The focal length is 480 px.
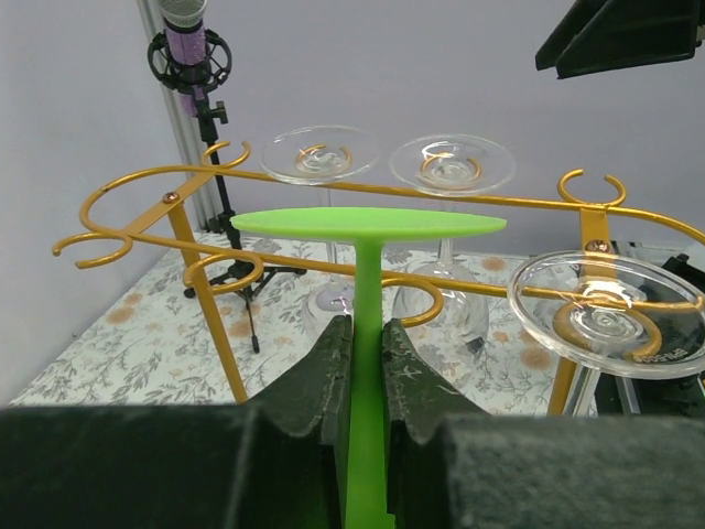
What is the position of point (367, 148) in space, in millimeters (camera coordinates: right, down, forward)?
(10, -72, 296)

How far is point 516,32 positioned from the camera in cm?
66.7

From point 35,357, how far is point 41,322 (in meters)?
0.047

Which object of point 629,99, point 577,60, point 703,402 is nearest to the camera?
point 577,60

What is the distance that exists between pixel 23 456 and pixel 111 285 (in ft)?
2.667

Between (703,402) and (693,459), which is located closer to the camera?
(693,459)

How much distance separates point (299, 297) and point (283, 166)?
0.470 metres

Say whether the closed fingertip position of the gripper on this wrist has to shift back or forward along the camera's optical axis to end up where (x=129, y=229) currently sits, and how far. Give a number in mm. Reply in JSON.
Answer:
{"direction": "forward", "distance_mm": 106}

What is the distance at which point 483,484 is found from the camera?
0.033 meters

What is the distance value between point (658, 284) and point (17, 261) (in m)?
0.686

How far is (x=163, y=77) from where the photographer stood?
22.47 inches

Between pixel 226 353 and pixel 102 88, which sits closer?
pixel 226 353

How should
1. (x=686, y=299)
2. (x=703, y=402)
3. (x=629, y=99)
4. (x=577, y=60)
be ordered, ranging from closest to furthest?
(x=686, y=299) < (x=577, y=60) < (x=703, y=402) < (x=629, y=99)

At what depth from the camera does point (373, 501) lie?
119 mm

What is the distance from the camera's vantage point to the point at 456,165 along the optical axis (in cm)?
26.9

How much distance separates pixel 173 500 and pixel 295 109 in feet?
2.763

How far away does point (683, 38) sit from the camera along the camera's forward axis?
288mm

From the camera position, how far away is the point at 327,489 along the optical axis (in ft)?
0.261

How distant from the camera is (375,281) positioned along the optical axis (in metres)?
0.124

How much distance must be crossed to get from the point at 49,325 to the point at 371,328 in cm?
68.0

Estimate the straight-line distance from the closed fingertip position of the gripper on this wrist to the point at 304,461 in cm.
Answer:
9.5

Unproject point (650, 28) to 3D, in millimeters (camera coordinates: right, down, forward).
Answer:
(190, -151, 293)

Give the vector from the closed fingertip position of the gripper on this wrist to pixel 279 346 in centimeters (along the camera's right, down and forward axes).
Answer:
(-10.4, 9.2, 50.3)

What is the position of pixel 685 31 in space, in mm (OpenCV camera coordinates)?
(209, -146, 286)

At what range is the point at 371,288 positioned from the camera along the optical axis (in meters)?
0.124

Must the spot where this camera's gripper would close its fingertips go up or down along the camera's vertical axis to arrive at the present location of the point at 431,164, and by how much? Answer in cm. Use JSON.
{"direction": "up", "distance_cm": 7.7}

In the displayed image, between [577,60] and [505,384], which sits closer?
[577,60]
